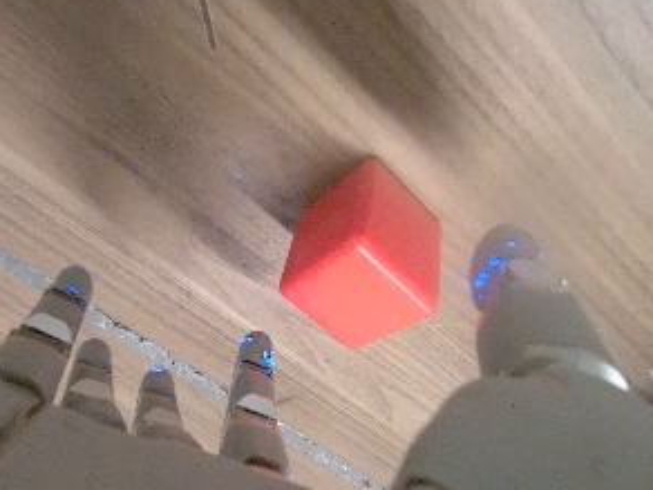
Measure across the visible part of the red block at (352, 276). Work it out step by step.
Physical span ≈ 5.6 cm
Endpoints: (310, 316), (426, 207)
Span in the image = √((426 - 310)² + (316 - 207)²) = 159 px
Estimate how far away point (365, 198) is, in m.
0.16
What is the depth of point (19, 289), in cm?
30.8
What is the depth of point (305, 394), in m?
0.31
